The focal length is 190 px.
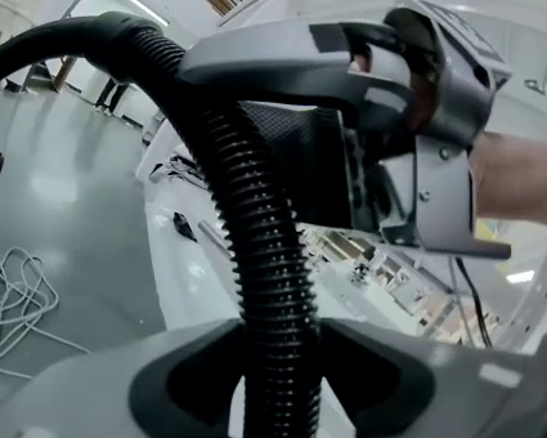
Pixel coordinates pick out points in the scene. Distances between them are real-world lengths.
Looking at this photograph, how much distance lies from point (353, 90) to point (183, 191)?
1023mm

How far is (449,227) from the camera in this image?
82 mm

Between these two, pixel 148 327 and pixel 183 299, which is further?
pixel 183 299

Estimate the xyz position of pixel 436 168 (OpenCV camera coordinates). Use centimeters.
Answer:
(8.8, -2.8, 8.4)

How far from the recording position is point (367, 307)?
33.14 inches

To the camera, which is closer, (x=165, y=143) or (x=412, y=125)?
(x=412, y=125)

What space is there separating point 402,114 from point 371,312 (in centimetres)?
97.3

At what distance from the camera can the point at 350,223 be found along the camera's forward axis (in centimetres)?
13.0

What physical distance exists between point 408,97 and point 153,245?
136.9cm

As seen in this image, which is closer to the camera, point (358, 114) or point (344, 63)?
point (344, 63)

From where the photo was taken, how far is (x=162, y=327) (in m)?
0.59

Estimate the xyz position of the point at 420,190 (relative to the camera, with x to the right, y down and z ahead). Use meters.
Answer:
(0.076, -0.015, 0.086)

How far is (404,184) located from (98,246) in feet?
3.38

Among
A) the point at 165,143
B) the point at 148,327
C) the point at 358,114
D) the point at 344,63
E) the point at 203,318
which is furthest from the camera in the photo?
the point at 165,143

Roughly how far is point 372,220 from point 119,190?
158.6 cm

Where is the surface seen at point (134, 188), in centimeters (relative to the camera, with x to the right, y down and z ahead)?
(-110.3, -24.2, 135.1)

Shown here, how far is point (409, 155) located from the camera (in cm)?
9.0

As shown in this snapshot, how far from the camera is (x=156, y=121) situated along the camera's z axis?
400.9 centimetres

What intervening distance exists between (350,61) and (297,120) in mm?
69

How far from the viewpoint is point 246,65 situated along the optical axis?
84 mm

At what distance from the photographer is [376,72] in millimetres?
81

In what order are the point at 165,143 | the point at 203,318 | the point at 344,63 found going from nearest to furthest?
the point at 344,63, the point at 203,318, the point at 165,143

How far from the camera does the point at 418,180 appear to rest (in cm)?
8.6
